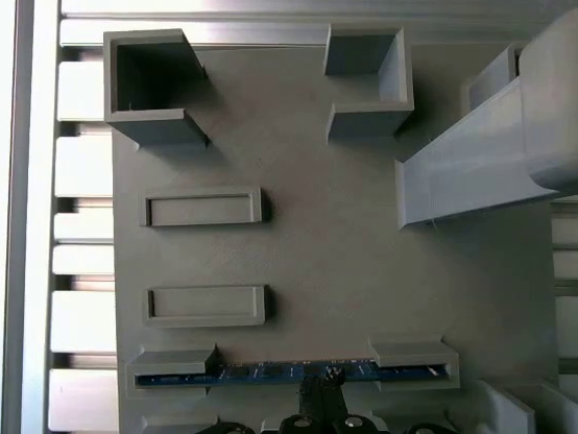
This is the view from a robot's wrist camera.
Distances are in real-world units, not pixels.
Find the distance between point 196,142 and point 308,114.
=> I'd say 57 millimetres.
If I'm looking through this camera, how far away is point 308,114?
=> Roughly 207 millimetres from the viewpoint.
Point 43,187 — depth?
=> That's 213 millimetres.
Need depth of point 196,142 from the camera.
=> Maybe 203 millimetres.
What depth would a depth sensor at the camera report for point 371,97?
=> Point 371,97 sits about 207 millimetres away.
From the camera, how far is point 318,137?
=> Roughly 206 millimetres.
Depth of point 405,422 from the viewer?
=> Roughly 196 millimetres from the viewpoint.
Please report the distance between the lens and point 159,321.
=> Approximately 189 millimetres.
